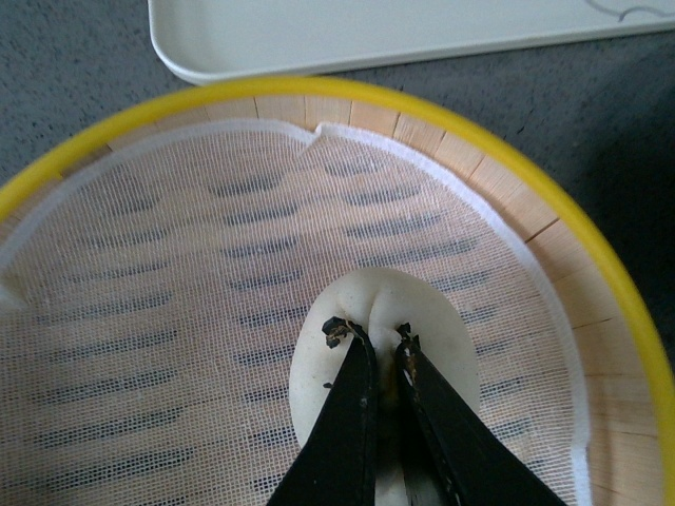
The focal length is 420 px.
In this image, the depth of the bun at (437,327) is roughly 10.0 cm.
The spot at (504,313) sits 15.7 cm from the camera.
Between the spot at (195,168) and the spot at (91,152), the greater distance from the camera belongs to the spot at (195,168).
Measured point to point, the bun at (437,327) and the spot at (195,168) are 11.5 cm apart.
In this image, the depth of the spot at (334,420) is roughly 6.9 cm.
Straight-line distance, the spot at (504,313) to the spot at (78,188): 15.9 cm.
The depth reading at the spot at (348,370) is 8.0 cm.
